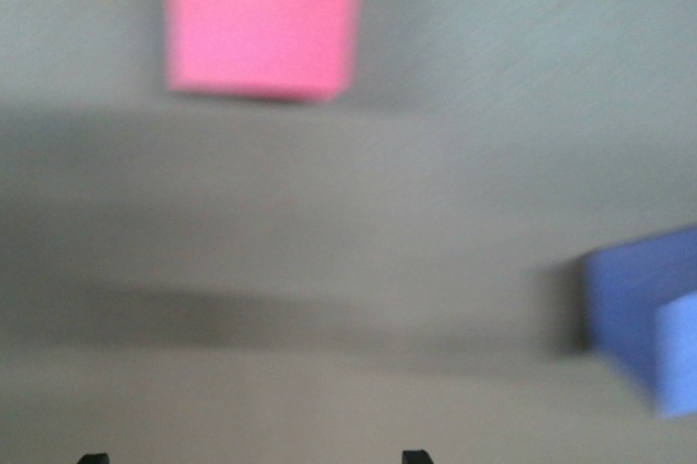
1. Required end-effector translation to the pale pink block? Tell me briefly.
Estimate: 0 cm left, 14 cm up and 2 cm forward.
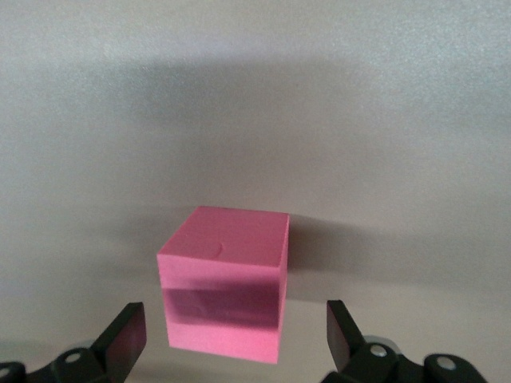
2. Required end-effector translation to the pink block? Tell me briefly.
Estimate: 1 cm left, 3 cm up and 2 cm back.
